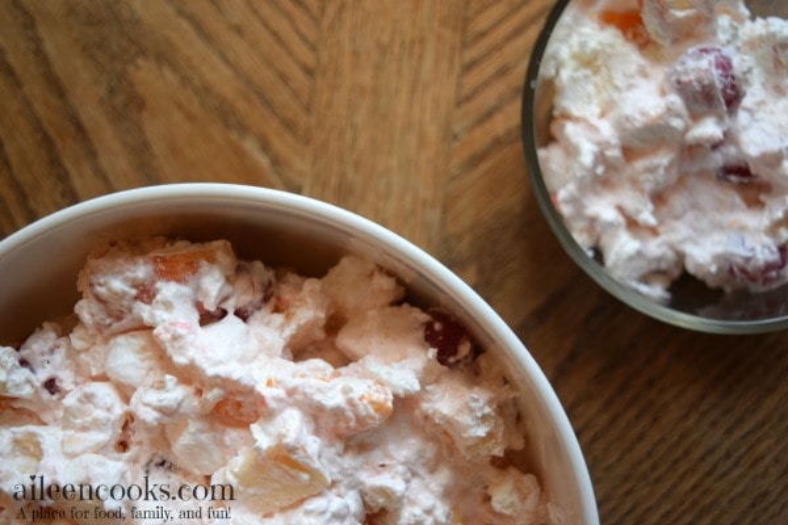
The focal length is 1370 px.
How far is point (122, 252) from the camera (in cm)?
34.6
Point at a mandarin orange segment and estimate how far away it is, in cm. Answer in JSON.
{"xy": [181, 263], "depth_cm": 34.6}
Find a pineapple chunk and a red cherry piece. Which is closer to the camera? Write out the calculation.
Pineapple chunk: pixel (277, 466), depth ≈ 32.8 cm
Red cherry piece: pixel (707, 80), depth ≈ 36.7 cm
Depths: 32.8 < 36.7
Answer: pineapple chunk
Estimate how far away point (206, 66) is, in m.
0.382
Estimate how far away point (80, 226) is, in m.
0.336
